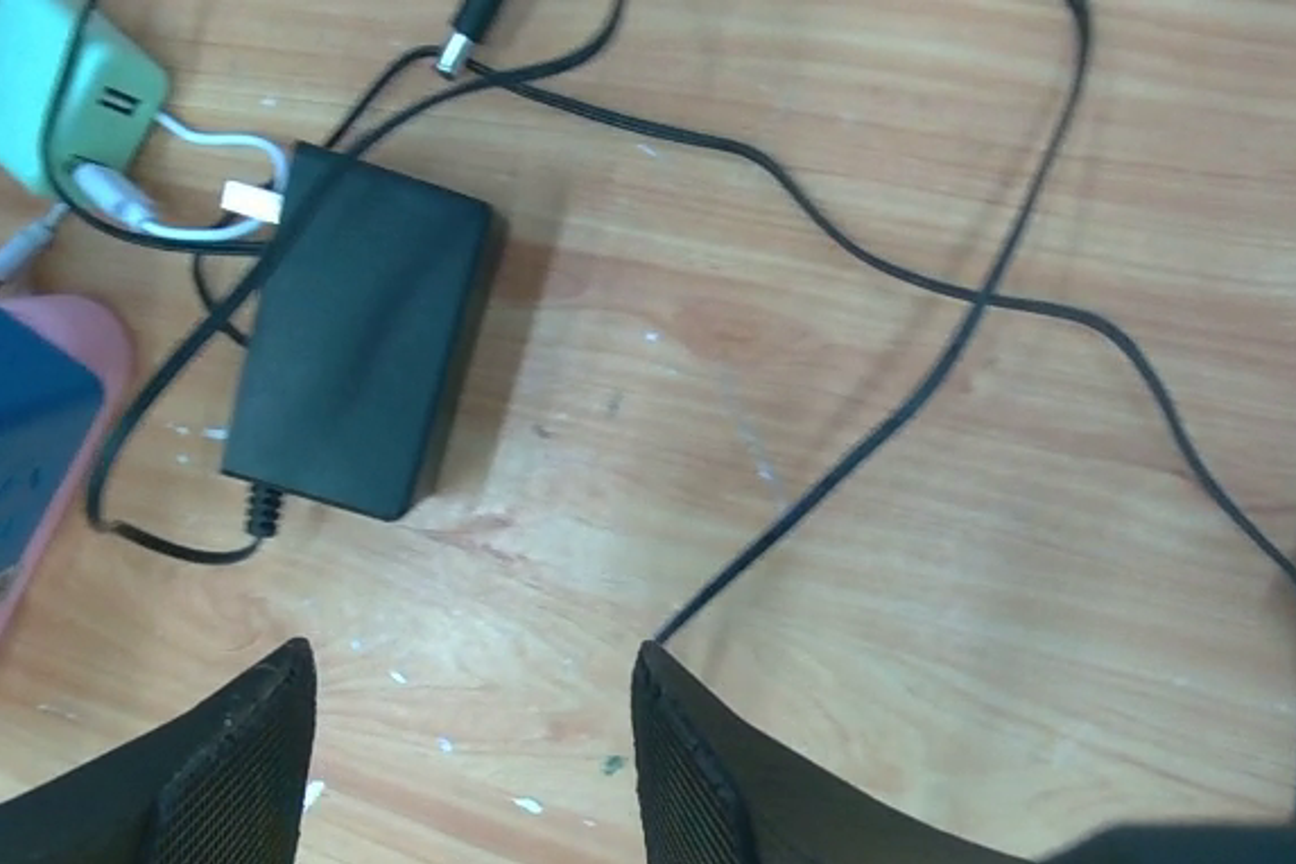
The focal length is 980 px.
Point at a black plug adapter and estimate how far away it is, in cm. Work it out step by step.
Location: (383, 272)
Edges: (316, 499), (408, 177)
Size in pixels = √((408 − 316)² + (499 − 177)²) = 335 px
Actual size ≈ 7.0 cm
Distance = focal length × actual size / size in pixels = 980 × 7.0 / 335 = 20.5 cm
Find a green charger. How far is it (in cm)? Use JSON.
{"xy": [3, 46], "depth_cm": 22.3}
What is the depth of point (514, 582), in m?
0.239
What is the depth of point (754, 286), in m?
0.213
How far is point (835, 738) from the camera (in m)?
0.223
